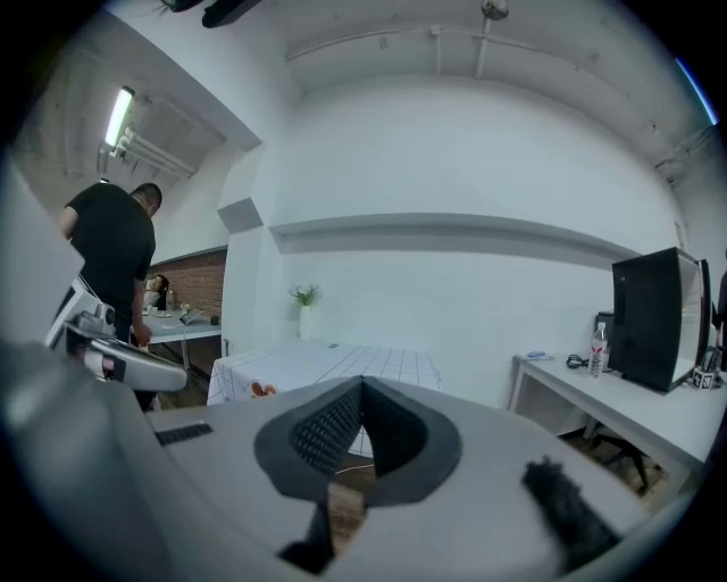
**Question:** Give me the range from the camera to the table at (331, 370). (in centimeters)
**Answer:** 61.2

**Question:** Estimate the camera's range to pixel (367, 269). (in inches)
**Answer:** 38.1

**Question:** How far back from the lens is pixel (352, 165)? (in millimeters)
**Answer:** 877

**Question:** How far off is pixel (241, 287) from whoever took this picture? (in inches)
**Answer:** 39.4

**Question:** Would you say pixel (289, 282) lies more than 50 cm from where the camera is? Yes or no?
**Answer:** Yes.

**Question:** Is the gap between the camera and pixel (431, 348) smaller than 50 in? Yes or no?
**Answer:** Yes.

